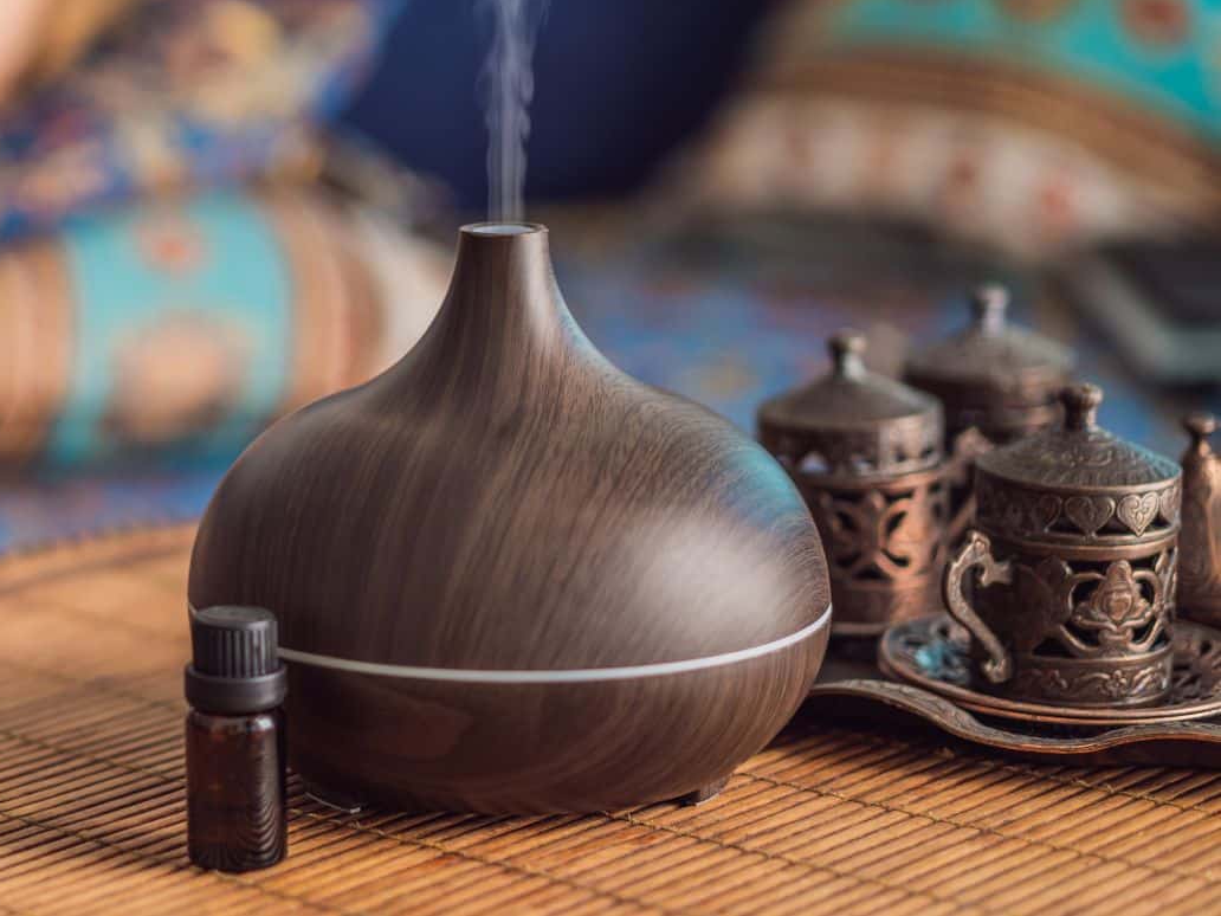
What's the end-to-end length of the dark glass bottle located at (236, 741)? 6.8cm.
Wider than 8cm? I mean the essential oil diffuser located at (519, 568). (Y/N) Y.
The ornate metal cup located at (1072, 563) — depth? 84.9cm.
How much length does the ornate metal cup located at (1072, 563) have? 8.9cm.
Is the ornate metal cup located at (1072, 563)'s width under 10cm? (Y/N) Y.
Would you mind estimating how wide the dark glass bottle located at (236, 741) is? 2.4cm.
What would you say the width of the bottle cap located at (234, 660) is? 2.4cm.
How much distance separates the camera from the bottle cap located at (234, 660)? 77.7cm.
